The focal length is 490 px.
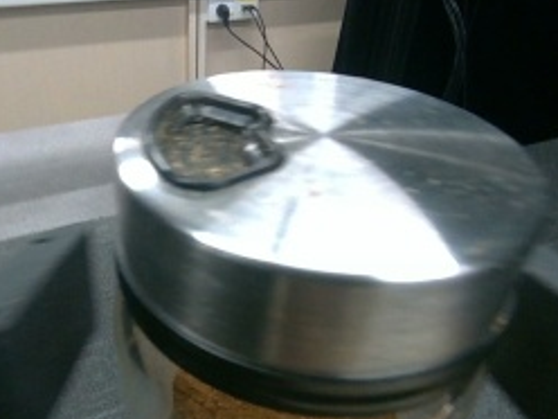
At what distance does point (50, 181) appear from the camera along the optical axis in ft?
5.345

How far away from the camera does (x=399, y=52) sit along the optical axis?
1.284 meters

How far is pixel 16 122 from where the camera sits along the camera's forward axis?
1.369 meters

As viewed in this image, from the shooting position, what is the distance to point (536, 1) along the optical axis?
1068mm

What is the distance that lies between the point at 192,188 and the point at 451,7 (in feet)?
4.387

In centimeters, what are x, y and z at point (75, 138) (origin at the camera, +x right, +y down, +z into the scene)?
(-81.1, -28.2, 188.0)

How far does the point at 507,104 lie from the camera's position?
118.1 centimetres

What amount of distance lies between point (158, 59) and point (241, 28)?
285 mm

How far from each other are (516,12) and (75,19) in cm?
109.8

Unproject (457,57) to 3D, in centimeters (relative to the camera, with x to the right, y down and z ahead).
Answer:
(44.0, -37.7, 125.9)

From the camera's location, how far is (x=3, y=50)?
4.118 ft

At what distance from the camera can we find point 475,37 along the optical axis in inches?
47.65

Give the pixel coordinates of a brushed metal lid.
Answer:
(331, 203)

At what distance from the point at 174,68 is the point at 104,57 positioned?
222 millimetres

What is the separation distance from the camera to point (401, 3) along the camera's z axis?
118.6 cm
